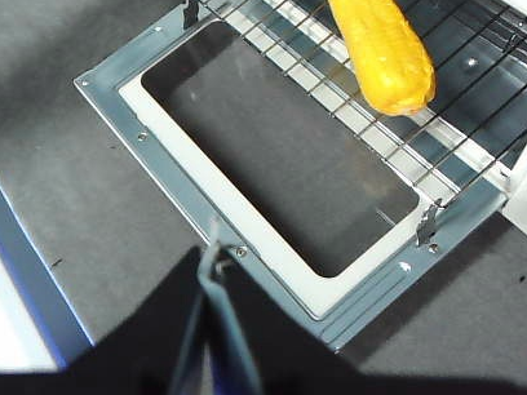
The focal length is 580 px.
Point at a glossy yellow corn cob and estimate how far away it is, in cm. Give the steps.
Location: (390, 60)
Endpoints: (347, 44), (403, 16)
Apparent size = √((403 - 347)² + (44 - 16)²) = 63 px
Real size ≈ 3.7 cm
Distance from the camera = focal length · real size / apparent size = 580 · 3.7 / 63 = 34.1 cm
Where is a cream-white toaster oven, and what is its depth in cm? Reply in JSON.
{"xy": [336, 200], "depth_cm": 43.5}
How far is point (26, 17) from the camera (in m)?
0.579
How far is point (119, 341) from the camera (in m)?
0.086
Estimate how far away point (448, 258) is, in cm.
40.4
